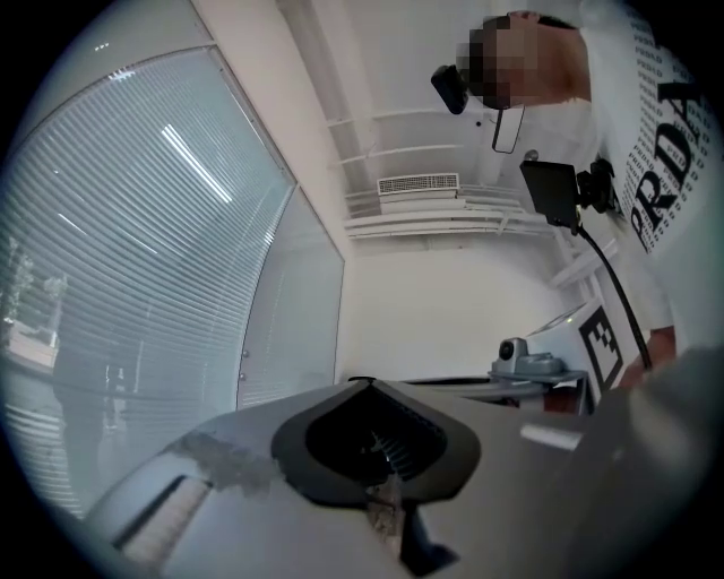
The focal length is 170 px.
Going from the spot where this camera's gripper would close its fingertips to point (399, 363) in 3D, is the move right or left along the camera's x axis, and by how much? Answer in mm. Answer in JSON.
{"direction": "right", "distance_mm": 419}

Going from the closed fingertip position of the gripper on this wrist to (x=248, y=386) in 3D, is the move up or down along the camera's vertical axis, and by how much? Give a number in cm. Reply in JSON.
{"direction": "down", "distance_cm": 44.0}

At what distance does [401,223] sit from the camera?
2183mm

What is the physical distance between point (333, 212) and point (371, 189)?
843mm

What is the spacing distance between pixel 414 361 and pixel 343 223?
191.0 cm

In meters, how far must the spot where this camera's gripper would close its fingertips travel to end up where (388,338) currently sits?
2.017

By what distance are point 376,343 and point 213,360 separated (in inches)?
67.11

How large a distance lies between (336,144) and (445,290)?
7.791ft

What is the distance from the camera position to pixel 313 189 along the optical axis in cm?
141.0

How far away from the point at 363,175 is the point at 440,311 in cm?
212.8

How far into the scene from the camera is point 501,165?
1563mm

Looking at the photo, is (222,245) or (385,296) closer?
(222,245)

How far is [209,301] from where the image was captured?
57.5 cm

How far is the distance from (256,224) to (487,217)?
2597mm

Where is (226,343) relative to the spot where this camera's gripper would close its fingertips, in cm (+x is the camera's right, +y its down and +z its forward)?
(-63.4, 19.0, 52.9)

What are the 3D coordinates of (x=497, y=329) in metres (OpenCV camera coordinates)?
(1.704, 0.507, 1.833)

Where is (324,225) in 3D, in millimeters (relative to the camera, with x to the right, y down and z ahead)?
(-402, -654, 1642)

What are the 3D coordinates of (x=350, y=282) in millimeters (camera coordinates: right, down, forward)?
(-184, -107, 2268)

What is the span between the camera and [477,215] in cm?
192.3

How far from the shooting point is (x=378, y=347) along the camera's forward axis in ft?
6.577

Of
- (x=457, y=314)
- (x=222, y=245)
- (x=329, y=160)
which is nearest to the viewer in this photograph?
(x=222, y=245)

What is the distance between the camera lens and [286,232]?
1095 millimetres

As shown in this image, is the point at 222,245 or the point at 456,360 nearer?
the point at 222,245

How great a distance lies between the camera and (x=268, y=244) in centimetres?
92.5

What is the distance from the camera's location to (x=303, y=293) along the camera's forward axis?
1.300m

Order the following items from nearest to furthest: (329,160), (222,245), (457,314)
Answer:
(222,245) → (329,160) → (457,314)

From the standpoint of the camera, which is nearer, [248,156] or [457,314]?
[248,156]
